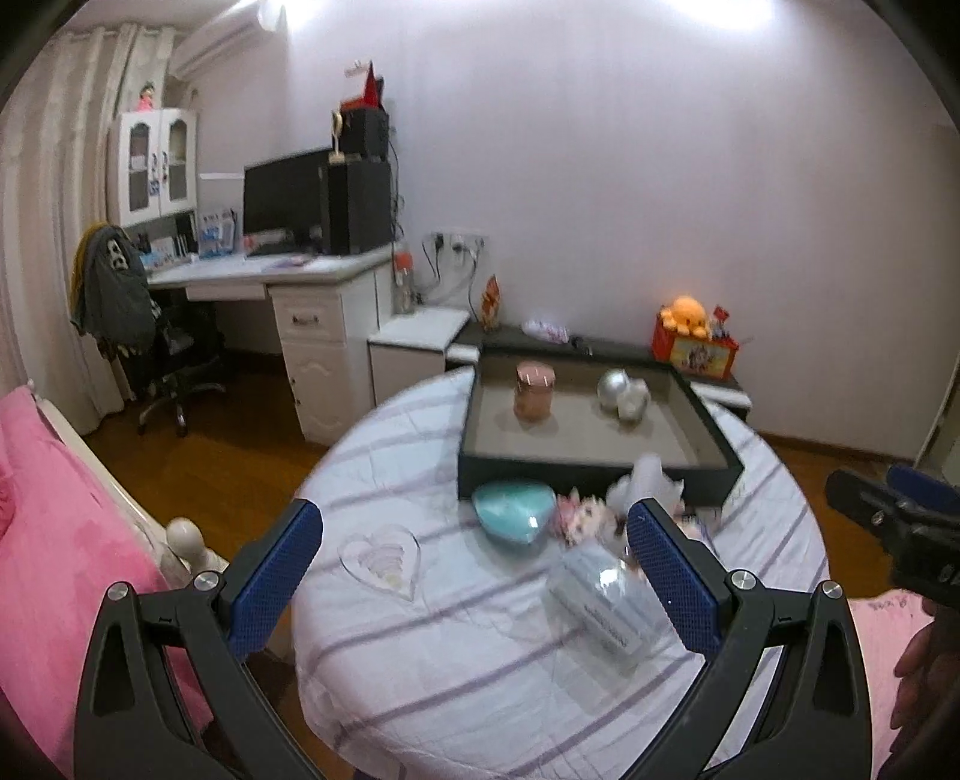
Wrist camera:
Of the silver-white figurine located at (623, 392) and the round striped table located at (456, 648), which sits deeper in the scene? the silver-white figurine
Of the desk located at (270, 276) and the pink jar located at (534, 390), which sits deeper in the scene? the desk
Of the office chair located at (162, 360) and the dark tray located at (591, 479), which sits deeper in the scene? the office chair
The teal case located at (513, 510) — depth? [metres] 0.277 m
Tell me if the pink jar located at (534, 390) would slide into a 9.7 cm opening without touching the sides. yes
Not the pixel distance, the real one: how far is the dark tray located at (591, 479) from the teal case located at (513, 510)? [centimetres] 7.6 cm
